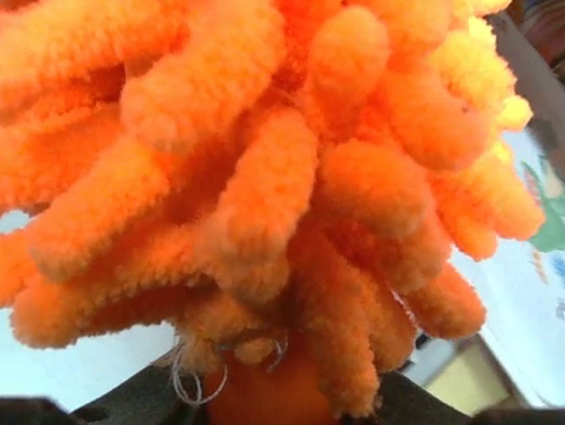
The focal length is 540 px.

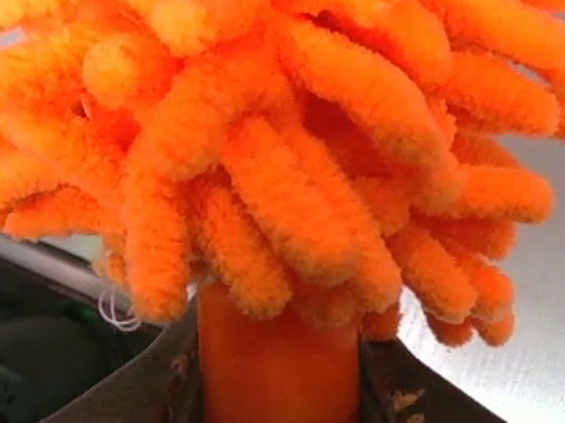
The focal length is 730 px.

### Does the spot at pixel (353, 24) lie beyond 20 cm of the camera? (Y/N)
N

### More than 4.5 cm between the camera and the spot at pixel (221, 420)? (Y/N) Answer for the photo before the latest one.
Y

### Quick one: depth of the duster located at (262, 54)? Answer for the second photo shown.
8.6 cm

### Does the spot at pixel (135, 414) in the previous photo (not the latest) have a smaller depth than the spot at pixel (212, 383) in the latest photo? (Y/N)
Y

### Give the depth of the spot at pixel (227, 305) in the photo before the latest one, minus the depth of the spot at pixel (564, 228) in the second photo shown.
-17.0 cm

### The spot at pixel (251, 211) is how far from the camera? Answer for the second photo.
8.4 cm

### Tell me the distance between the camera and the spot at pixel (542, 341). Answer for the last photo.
24.5 cm

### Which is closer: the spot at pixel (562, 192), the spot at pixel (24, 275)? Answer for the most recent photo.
The spot at pixel (562, 192)

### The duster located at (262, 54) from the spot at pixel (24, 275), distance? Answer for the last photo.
24.1 cm

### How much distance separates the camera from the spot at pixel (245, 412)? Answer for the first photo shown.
8.3 cm

